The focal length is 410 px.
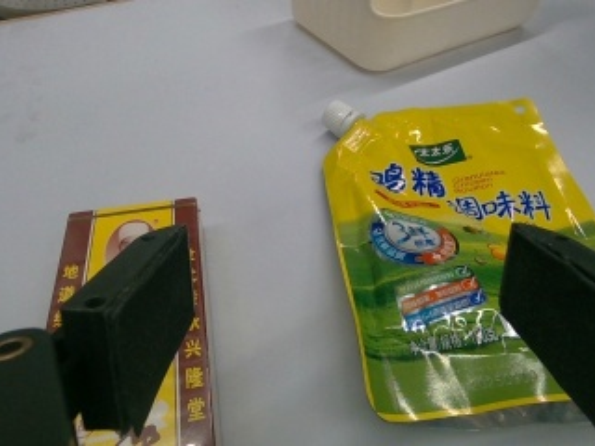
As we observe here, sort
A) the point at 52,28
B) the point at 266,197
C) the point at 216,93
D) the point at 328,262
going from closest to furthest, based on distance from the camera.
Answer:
the point at 328,262, the point at 266,197, the point at 216,93, the point at 52,28

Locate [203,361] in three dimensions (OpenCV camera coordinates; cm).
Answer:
(-3.4, 5.0, 14.6)

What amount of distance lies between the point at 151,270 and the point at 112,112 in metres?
0.243

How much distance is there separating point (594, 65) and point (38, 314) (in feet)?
1.481

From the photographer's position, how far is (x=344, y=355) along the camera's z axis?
0.564 ft

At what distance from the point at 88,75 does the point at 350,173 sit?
226mm

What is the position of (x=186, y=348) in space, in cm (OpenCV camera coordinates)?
(-4.0, 4.6, 14.8)

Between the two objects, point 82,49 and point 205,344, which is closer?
point 205,344

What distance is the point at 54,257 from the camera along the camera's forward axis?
200 mm

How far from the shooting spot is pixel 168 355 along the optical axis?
3.28 inches

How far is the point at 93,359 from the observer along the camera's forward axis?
2.56 inches

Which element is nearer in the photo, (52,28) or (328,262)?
(328,262)

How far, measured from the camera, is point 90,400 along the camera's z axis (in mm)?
67

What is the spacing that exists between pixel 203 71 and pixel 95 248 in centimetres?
19.5

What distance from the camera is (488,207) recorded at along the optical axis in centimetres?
22.1

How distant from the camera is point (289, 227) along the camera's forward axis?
0.217 meters

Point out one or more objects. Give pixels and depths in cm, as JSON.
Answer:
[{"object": "yellow spout pouch", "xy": [458, 251], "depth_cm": 17.8}]

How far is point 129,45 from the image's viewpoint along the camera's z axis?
34.4cm
